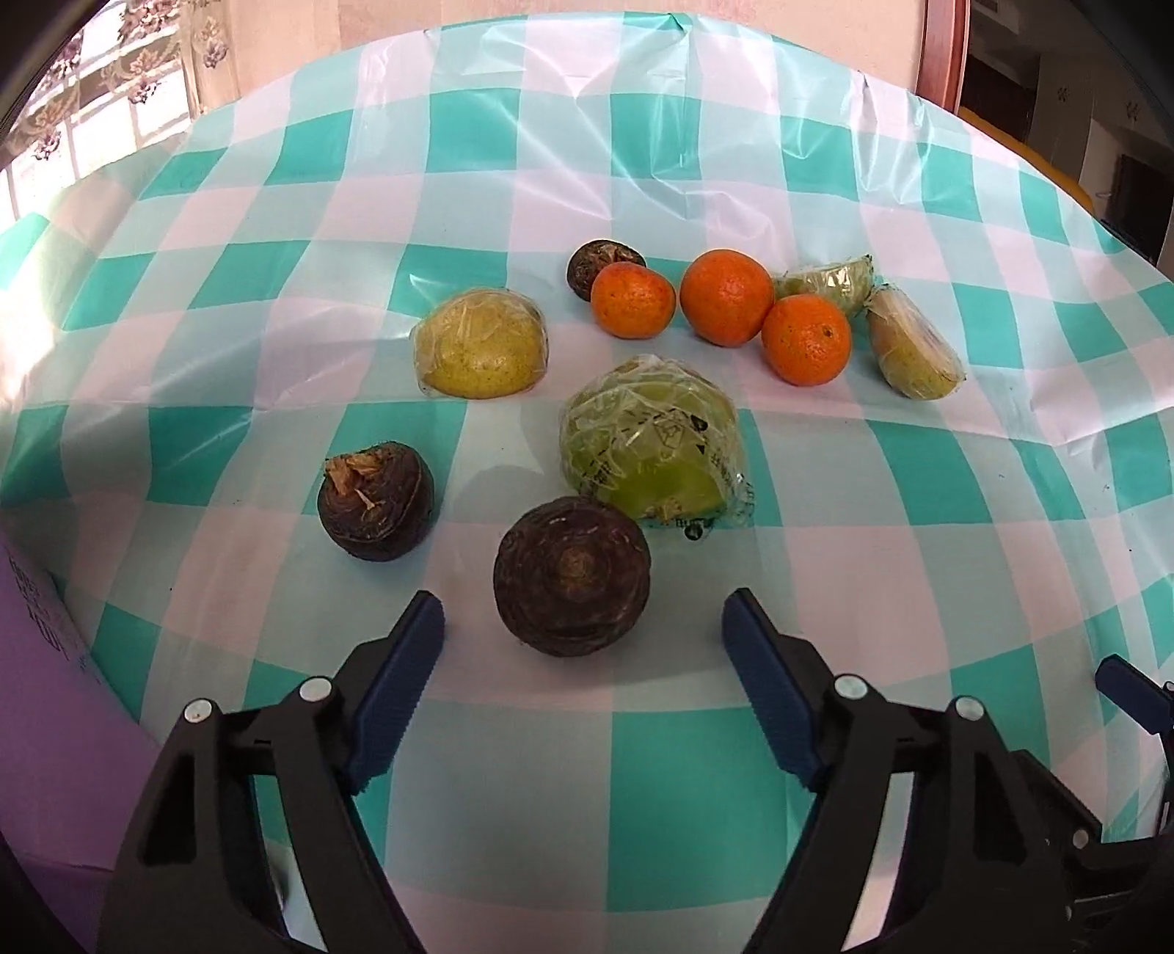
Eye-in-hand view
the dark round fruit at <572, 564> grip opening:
3.8 cm.
